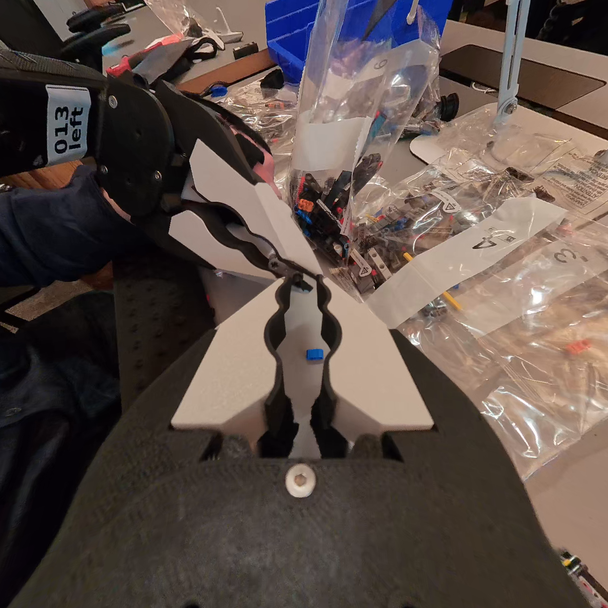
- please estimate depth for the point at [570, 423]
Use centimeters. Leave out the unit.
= 15.5
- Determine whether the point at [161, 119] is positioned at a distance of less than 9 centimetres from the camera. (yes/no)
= no
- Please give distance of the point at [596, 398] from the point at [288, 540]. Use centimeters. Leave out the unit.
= 21.6
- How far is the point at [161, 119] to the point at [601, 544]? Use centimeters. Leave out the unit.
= 34.5
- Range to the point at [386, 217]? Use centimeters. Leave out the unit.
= 27.7
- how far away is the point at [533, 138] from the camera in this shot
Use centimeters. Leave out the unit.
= 27.7
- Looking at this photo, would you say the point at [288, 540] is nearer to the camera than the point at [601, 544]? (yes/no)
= yes
